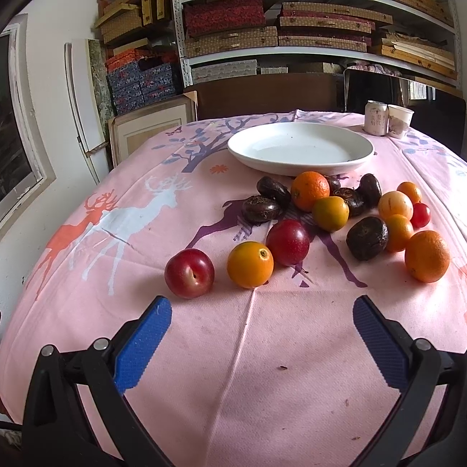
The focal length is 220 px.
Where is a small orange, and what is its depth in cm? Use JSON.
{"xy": [309, 187], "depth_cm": 22.7}
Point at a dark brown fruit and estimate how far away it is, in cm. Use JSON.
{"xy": [367, 239], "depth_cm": 17.8}
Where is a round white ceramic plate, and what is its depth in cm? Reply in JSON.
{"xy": [291, 148], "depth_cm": 39.1}
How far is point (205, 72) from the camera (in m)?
1.022
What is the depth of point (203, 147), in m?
0.455
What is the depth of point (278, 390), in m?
0.112
